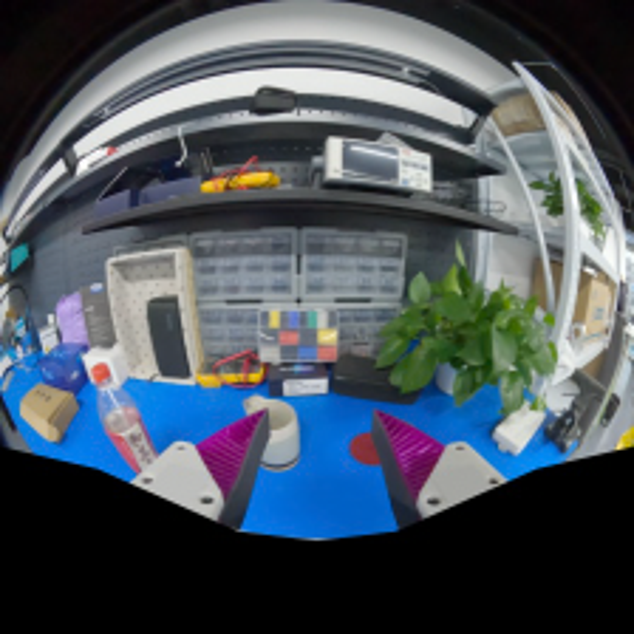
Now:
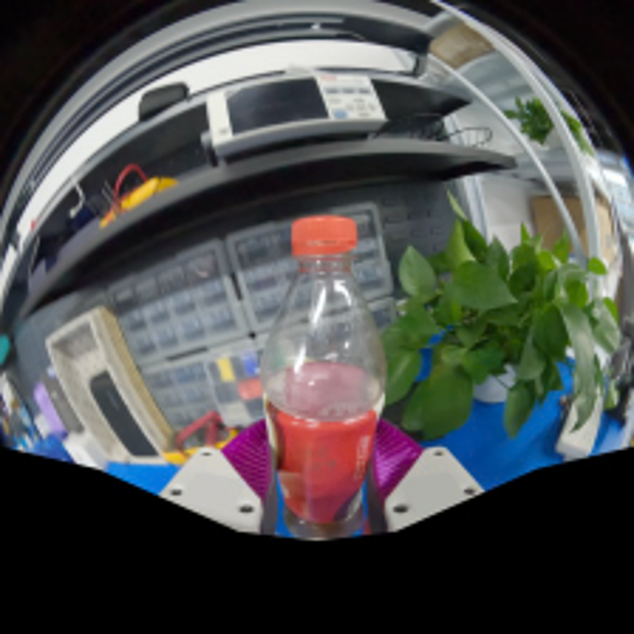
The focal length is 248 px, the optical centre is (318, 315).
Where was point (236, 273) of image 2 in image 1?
[301, 255]
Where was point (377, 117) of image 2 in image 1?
[426, 188]
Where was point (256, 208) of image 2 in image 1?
[320, 210]
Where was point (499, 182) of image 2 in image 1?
[510, 239]
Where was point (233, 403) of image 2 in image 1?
[271, 344]
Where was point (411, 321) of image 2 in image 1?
[409, 318]
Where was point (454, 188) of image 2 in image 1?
[470, 235]
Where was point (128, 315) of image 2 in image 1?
[203, 260]
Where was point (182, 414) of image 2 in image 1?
[218, 348]
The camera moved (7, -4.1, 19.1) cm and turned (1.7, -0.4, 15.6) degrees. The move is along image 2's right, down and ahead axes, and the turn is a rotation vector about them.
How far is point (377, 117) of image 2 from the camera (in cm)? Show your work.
In image 1: (426, 188)
Lens distortion: too large to triangulate
Depth ≈ 22.6 cm
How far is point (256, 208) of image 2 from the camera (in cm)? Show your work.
In image 1: (320, 210)
Lens distortion: too large to triangulate
Depth ≈ 51.4 cm
